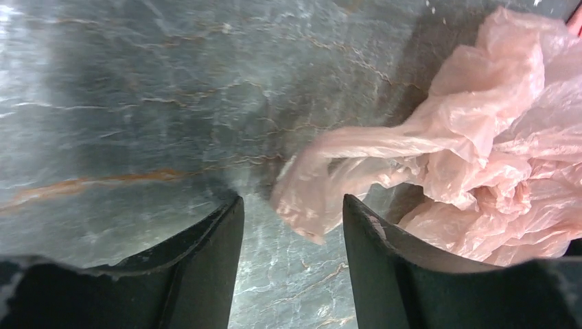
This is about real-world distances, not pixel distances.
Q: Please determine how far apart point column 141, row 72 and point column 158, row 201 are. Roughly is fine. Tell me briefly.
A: The distance is about 0.05m.
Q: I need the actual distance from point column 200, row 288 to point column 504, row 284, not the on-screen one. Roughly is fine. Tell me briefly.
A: About 0.07m, straight-line.
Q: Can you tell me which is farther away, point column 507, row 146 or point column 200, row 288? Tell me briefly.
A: Probably point column 507, row 146.
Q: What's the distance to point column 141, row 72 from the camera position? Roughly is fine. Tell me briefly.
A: Roughly 0.10m from the viewpoint.
